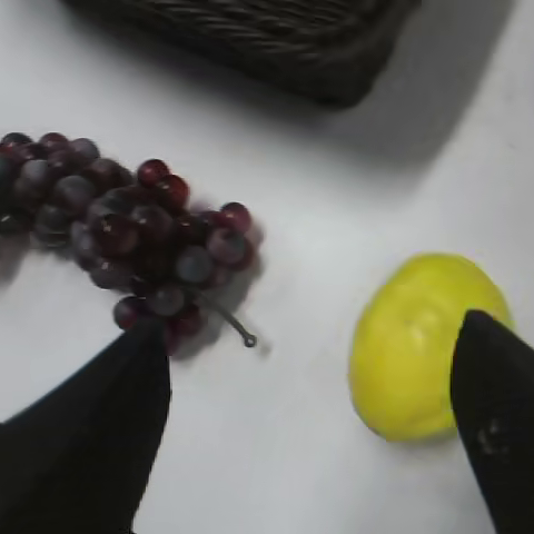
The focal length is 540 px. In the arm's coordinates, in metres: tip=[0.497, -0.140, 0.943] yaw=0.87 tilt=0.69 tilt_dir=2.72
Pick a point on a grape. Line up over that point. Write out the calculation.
Grape: pixel (105, 216)
Where the gripper would land: (364, 367)
Offset right in the image ≈ -0.107 m
Offset up in the image ≈ 0.064 m
Image right, in the arm's axes = (cos(yaw), sin(yaw)) = (cos(0.87), sin(0.87)) = (0.645, 0.764)
Image up, in the arm's axes = (-sin(yaw), cos(yaw)) = (-0.764, 0.645)
Move = offset right · image right + offset up · image up = -0.107 · (0.645, 0.764) + 0.064 · (-0.764, 0.645) = (-0.118, -0.040) m
Target = tip + move = (0.497, -0.140) + (-0.118, -0.040) = (0.379, -0.180) m
Length of the move = √((-0.118)² + (-0.040)²) = 0.125 m
Lined up to begin with (within 0.02 m)? 0.125 ≥ 0.02, so no
